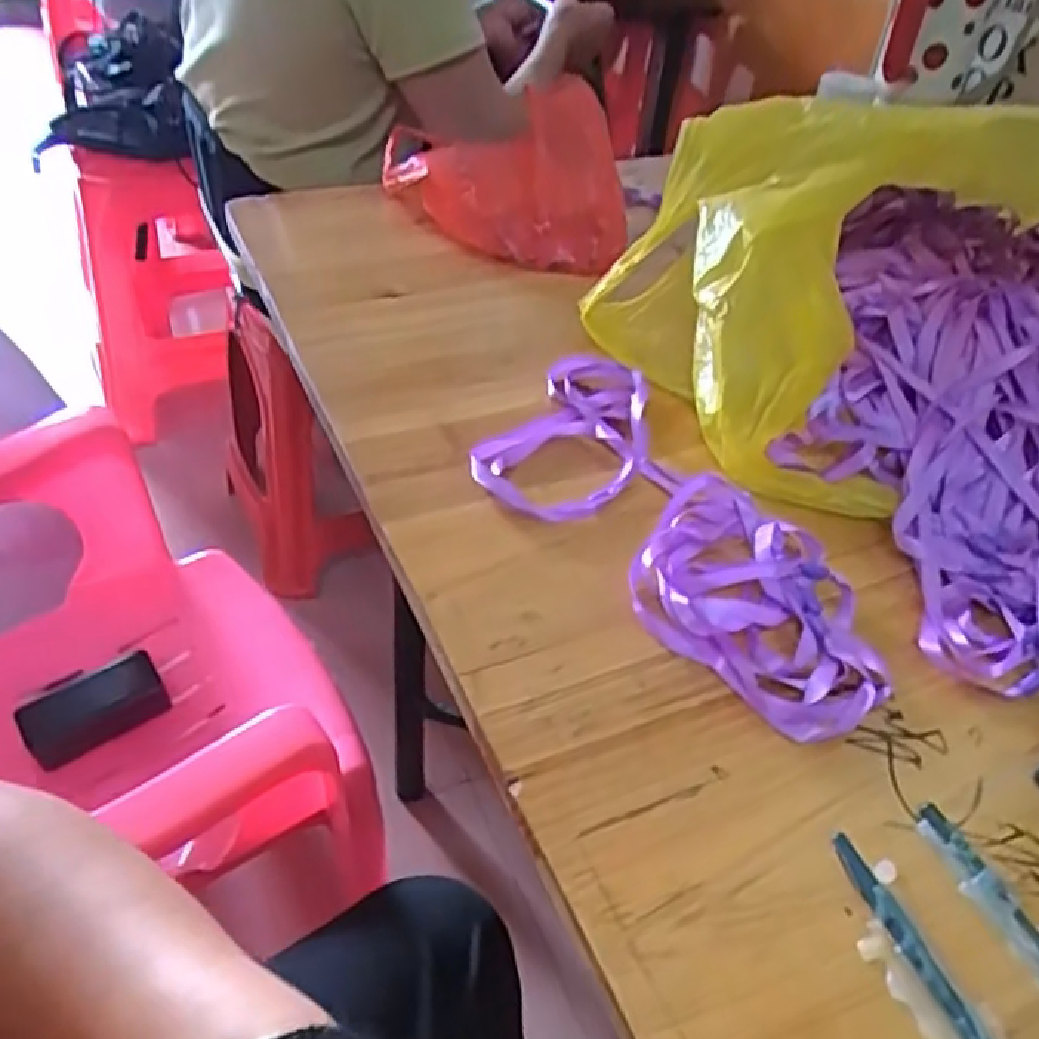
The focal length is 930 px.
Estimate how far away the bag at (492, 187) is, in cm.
77.6
